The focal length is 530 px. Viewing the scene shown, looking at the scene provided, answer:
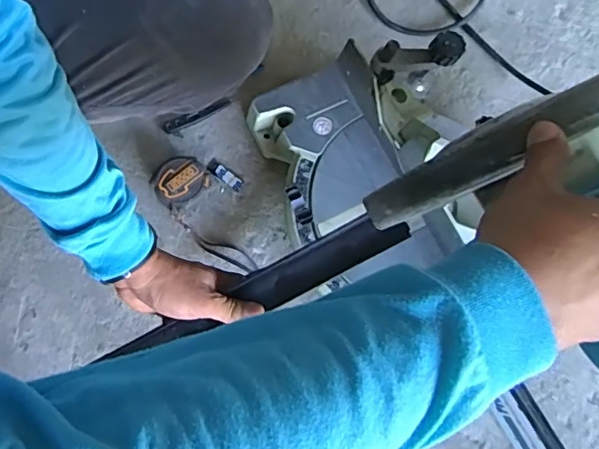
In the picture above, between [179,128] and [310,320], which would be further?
[179,128]

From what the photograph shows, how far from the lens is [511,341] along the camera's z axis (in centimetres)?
25.9

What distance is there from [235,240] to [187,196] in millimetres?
102

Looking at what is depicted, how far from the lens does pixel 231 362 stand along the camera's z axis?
23.1 centimetres

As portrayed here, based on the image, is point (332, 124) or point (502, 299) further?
point (332, 124)

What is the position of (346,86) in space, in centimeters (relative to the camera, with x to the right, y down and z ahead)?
(6.4, -19.7, 74.7)

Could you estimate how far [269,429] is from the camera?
210 millimetres

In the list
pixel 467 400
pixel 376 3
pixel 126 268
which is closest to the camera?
pixel 467 400

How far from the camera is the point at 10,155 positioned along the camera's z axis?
37.9 centimetres

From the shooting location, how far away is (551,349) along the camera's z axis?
0.269m

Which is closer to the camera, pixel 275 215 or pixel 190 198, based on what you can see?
pixel 190 198

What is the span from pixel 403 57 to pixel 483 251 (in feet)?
1.497

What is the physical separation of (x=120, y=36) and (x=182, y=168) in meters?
0.334

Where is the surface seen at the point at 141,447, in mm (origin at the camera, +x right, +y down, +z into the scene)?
(-57, 80, 192)

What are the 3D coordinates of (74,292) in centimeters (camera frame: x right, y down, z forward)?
(-32.1, 9.8, 72.8)

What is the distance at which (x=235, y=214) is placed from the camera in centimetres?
77.8

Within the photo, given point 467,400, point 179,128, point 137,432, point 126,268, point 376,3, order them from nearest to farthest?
point 137,432 < point 467,400 < point 126,268 < point 179,128 < point 376,3

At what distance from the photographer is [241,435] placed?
0.206 meters

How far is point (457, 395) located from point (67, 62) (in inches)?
14.15

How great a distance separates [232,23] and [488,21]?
63.6 centimetres

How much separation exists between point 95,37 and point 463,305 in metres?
0.327

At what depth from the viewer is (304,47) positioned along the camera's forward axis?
843mm

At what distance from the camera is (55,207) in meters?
0.423
